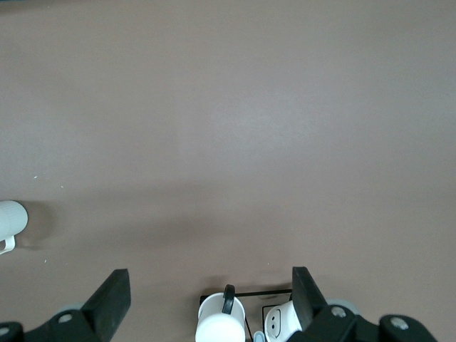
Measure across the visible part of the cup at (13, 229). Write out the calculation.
Actual size: about 10.4 cm
Edge pixels: (13, 201), (13, 248)
Apparent size = 248 - 201 = 47 px
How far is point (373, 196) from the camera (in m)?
0.614
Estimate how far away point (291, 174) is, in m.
0.607
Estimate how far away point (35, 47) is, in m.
0.573
